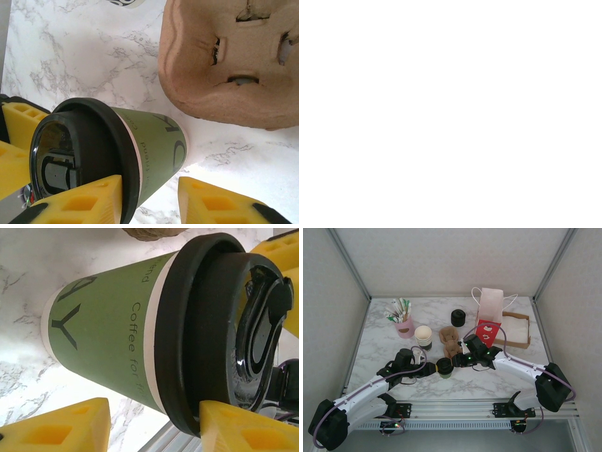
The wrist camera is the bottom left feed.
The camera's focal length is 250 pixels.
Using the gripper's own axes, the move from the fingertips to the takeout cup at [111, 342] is 19 mm to the left, 19 mm up and 20 mm forward.
